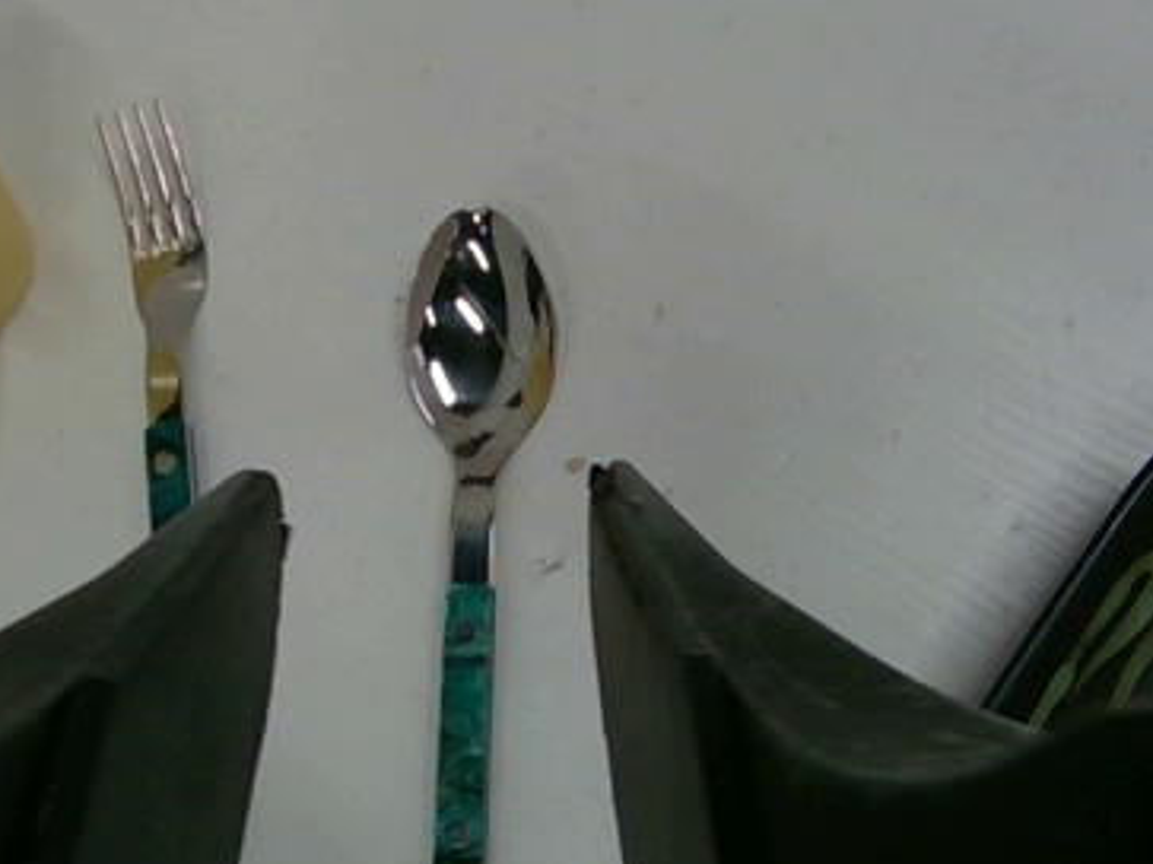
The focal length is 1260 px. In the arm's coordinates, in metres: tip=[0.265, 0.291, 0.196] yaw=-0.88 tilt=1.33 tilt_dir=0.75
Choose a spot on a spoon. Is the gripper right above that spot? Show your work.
Spoon: at (481, 312)
Spot straight below the gripper: (638, 713)
Offset right in the picture ≈ -0.029 m
Offset up in the picture ≈ 0.095 m
Picture right, in the arm's axes = (cos(yaw), sin(yaw)) = (cos(-0.88), sin(-0.88)) = (0.637, -0.771)
Picture up, in the arm's axes = (-sin(yaw), cos(yaw)) = (0.771, 0.637)
Move = offset right × picture right + offset up × picture up = -0.029 × (0.637, -0.771) + 0.095 × (0.771, 0.637) = (0.055, 0.083) m
New position = tip + move = (0.265, 0.291) + (0.055, 0.083) = (0.320, 0.374) m
Length of the move = √(0.055² + 0.083²) = 0.100 m
Lined up (within 0.02 m)? 0.100 ≥ 0.02, so no
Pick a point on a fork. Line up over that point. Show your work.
Fork: at (147, 169)
Spot straight below the gripper: (638, 713)
Offset right in the picture ≈ -0.140 m
Offset up in the picture ≈ 0.169 m
Picture right, in the arm's axes = (cos(yaw), sin(yaw)) = (cos(-0.88), sin(-0.88)) = (0.637, -0.771)
Picture up, in the arm's axes = (-sin(yaw), cos(yaw)) = (0.771, 0.637)
Move = offset right × picture right + offset up × picture up = -0.140 × (0.637, -0.771) + 0.169 × (0.771, 0.637) = (0.041, 0.216) m
New position = tip + move = (0.265, 0.291) + (0.041, 0.216) = (0.306, 0.507) m
Length of the move = √(0.041² + 0.216²) = 0.220 m
Lined up before moving (within 0.02 m)? 0.220 ≥ 0.02, so no
